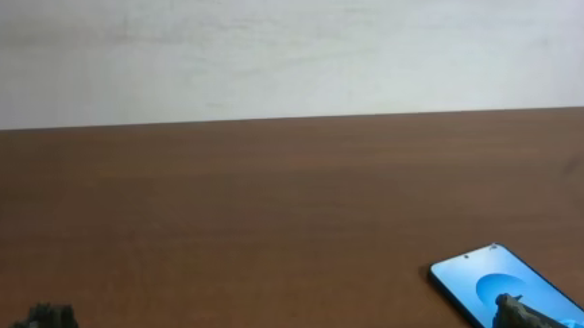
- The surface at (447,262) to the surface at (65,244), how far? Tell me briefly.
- About 32.9 cm, straight-line.
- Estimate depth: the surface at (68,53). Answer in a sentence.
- The surface at (68,53) sits about 56.3 cm away.
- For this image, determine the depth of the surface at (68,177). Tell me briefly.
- Estimated at 49.0 cm.
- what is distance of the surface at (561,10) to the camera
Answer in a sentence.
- I'd say 57.8 cm.
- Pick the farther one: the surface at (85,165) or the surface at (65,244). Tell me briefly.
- The surface at (85,165), I'd say.
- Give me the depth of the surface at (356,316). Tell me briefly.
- 31.3 cm from the camera.
